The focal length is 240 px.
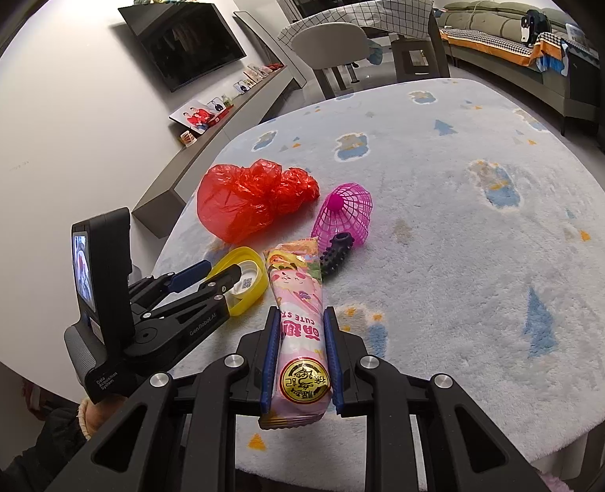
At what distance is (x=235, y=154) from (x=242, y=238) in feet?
1.094

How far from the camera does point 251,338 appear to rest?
0.091 metres

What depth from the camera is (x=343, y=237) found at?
0.224 metres

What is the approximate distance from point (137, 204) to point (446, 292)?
1211 millimetres

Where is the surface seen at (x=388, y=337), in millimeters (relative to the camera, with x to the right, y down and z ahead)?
(63, 65, 159)

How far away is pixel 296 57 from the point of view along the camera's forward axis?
2716mm

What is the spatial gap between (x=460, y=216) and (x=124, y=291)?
0.272m

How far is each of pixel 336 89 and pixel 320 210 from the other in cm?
252.0

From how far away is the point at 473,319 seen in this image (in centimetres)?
13.7

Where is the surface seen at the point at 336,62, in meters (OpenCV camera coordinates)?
(0.164, -0.883, 0.911)

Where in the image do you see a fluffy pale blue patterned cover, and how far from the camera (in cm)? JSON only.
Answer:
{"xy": [457, 236], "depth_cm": 18.4}

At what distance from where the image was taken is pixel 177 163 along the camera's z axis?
1.023 m

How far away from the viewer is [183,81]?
1179 mm

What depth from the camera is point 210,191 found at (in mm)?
272

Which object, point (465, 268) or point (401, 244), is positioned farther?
point (401, 244)

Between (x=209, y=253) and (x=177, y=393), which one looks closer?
(x=177, y=393)

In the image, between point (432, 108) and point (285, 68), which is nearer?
point (432, 108)

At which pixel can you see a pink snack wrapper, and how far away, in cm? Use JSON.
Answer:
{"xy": [299, 307], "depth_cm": 11.1}

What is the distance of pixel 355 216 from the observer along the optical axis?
0.799 feet
